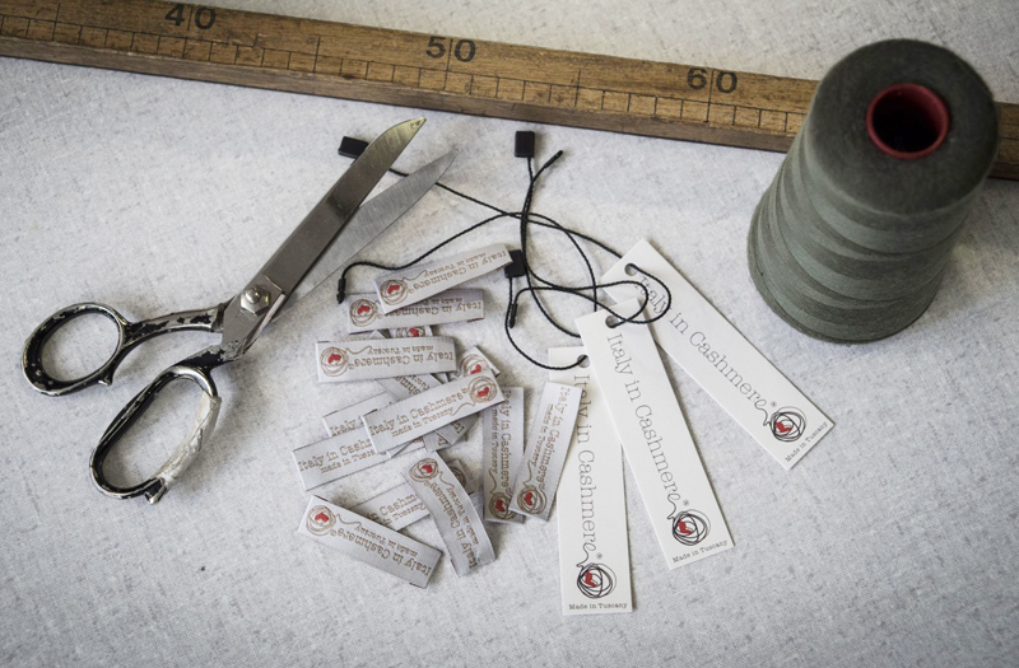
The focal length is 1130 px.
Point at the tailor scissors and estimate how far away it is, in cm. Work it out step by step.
Pixel: (243, 306)
Edge pixels: (91, 462), (454, 153)
Apparent size = √((454 − 91)² + (462 − 153)²) = 477 px
Physical size ≈ 17.6 cm
Depth = focal length × physical size ÷ apparent size = 1130 × 17.6 ÷ 477 = 41.7 cm
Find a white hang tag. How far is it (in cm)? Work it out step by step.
Pixel: (654, 437)
Edge pixels: (603, 312), (702, 556)
Apparent size = √((702 − 603)² + (556 − 312)²) = 263 px
Physical size ≈ 10.1 cm
Depth = focal length × physical size ÷ apparent size = 1130 × 10.1 ÷ 263 = 43.4 cm
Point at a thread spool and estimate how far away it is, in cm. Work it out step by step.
Pixel: (873, 192)
Edge pixels: (804, 332), (944, 50)
Apparent size = √((944 − 804)² + (332 − 50)²) = 315 px
Physical size ≈ 9.9 cm
Depth = focal length × physical size ÷ apparent size = 1130 × 9.9 ÷ 315 = 35.5 cm
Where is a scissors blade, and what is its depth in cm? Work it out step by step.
Pixel: (310, 241)
Edge pixels: (223, 355), (414, 118)
Apparent size = √((414 − 223)² + (355 − 118)²) = 304 px
Physical size ≈ 11.2 cm
Depth = focal length × physical size ÷ apparent size = 1130 × 11.2 ÷ 304 = 41.6 cm
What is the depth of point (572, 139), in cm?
45.6
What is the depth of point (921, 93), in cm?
34.8
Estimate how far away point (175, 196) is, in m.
0.455
